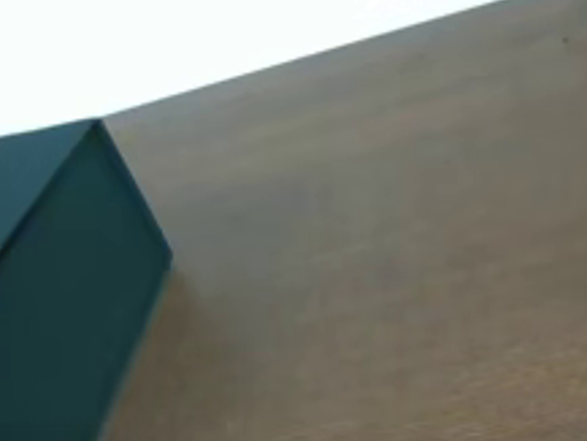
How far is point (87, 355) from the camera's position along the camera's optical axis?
14.94 inches

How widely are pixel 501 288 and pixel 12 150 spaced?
0.223 m

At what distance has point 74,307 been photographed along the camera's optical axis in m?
0.375

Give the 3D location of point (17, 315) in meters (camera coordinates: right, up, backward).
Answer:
(-0.100, -0.036, -0.342)

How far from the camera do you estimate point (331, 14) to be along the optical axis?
608mm

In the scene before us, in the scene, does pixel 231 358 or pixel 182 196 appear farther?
pixel 182 196

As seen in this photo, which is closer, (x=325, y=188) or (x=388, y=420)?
(x=388, y=420)

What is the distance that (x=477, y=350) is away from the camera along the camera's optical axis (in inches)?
13.21

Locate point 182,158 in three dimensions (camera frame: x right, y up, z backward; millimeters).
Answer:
(-65, 37, -558)

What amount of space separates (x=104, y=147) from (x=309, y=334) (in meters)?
0.128

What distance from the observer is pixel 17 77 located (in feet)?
2.097

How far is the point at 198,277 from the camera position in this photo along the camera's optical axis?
1.459 feet

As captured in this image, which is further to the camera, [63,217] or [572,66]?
[572,66]

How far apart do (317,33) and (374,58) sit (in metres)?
0.049

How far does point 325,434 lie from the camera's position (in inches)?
12.90

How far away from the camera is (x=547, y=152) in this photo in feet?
1.409

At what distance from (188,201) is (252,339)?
5.57 inches

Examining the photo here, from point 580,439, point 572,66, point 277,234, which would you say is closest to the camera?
point 580,439

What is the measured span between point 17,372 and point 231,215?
0.567 feet

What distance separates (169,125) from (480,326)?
1.039 feet

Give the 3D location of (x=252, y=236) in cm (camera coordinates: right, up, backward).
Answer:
(-1.9, -0.9, -45.9)

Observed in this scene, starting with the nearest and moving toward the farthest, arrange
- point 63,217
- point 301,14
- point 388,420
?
point 388,420 → point 63,217 → point 301,14

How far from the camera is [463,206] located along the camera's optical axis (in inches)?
16.41
